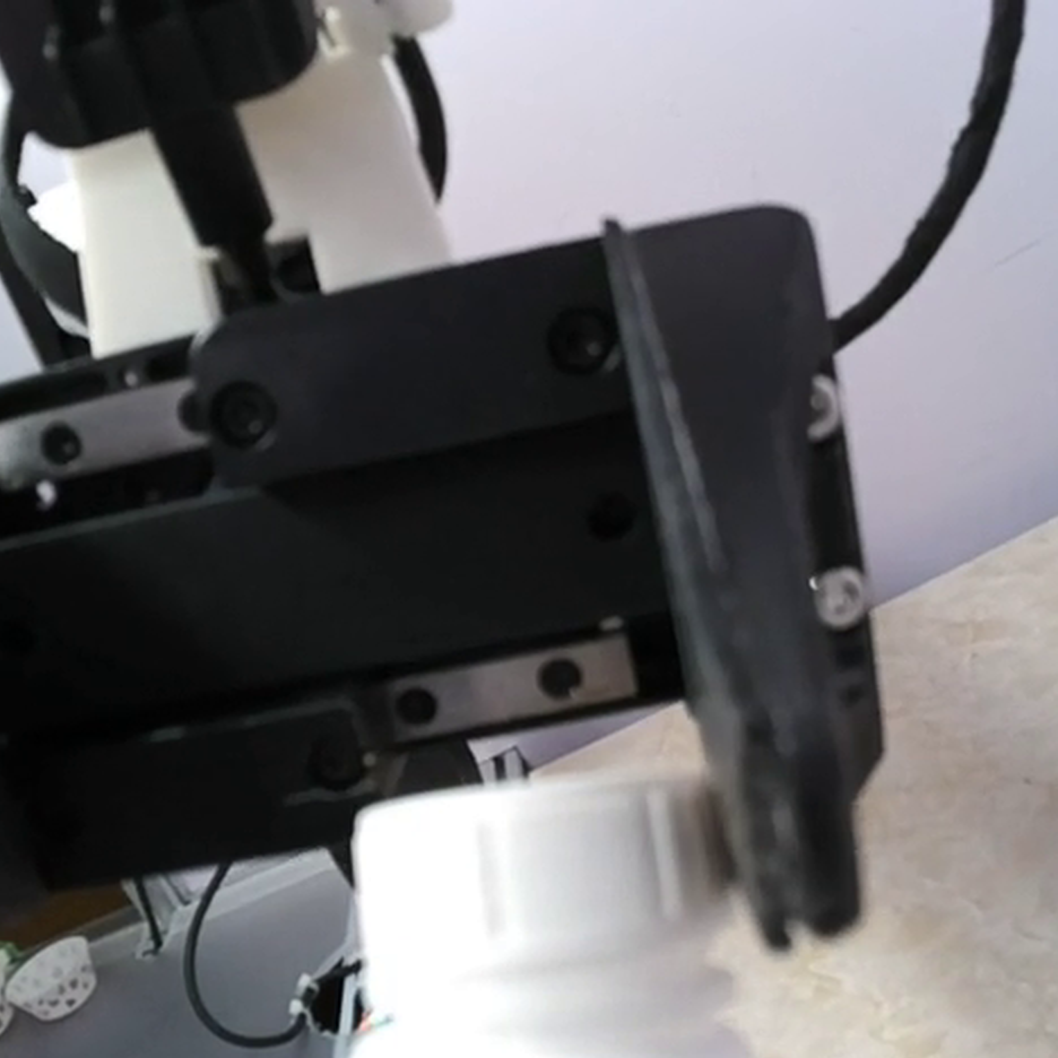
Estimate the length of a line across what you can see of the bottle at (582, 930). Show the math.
Actual size ≈ 2.6 cm
Endpoints: (360, 930), (715, 930)
Size in the image = 715 - 360 = 355 px
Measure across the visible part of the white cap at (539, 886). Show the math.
Actual size ≈ 1.3 cm
Endpoints: (519, 784), (556, 966)
Size in the image = sqrt((556 - 519)^2 + (966 - 784)^2) = 186 px
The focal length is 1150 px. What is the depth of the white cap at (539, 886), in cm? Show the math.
Distance from the camera = focal length * actual size / size in the image = 1150 * 1.3 / 186 = 8.0 cm
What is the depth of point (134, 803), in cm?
14.0
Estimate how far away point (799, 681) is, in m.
0.067
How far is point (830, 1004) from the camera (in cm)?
47.0
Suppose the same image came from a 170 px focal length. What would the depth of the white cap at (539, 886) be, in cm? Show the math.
Distance from the camera = focal length * actual size / size in the image = 170 * 1.3 / 186 = 1.2 cm
